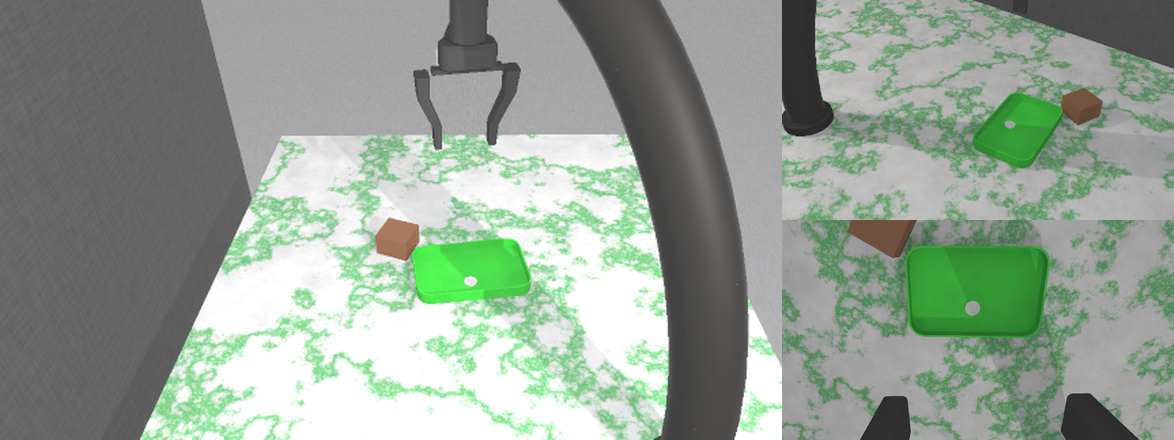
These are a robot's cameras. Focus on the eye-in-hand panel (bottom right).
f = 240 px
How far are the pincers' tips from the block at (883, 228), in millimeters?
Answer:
Approx. 235 mm
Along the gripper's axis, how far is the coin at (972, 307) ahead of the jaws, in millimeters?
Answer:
Approx. 234 mm
